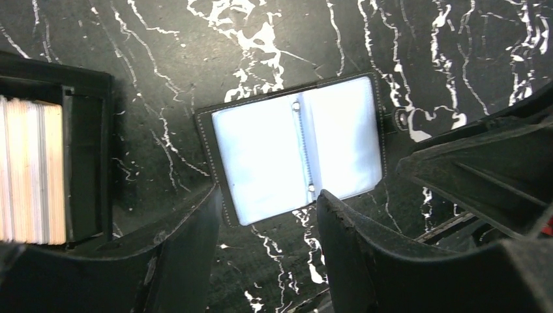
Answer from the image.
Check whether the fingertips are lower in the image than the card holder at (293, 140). Yes.
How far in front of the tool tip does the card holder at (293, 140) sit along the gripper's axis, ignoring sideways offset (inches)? Roughly 3.0 in.
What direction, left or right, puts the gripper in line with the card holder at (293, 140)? Right.
